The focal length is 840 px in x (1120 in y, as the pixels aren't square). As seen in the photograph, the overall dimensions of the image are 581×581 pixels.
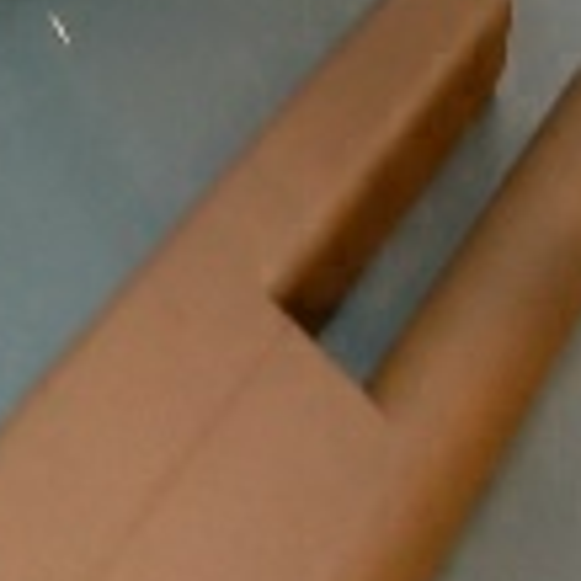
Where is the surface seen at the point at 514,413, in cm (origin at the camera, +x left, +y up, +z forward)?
(-3.8, -1.6, 14.0)

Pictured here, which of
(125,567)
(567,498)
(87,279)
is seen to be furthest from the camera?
(87,279)

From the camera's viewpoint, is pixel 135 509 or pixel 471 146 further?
pixel 471 146

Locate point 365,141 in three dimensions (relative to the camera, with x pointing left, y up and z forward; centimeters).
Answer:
(-1.4, 2.1, 15.5)

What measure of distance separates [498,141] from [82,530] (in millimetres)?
106

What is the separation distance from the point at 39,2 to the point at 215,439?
0.113m

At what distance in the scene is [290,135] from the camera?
15.7cm

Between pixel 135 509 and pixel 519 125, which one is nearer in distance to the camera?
pixel 135 509

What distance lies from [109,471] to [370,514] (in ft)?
0.129

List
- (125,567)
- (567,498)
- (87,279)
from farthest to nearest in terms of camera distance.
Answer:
1. (87,279)
2. (567,498)
3. (125,567)

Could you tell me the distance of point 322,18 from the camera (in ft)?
0.661

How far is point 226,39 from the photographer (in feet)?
0.656

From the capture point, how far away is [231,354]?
139 mm

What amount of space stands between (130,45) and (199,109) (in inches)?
0.91

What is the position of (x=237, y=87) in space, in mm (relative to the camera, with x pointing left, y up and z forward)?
(12, 35, 194)

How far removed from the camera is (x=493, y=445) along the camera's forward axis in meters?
0.138

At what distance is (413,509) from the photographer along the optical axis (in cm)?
12.9

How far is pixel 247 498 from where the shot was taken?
0.424ft

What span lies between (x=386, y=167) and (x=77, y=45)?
85 mm

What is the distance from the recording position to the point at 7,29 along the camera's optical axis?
20.5 cm

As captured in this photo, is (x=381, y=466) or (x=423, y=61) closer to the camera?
(x=381, y=466)

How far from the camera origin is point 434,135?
168 millimetres

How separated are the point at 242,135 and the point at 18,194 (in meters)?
0.047
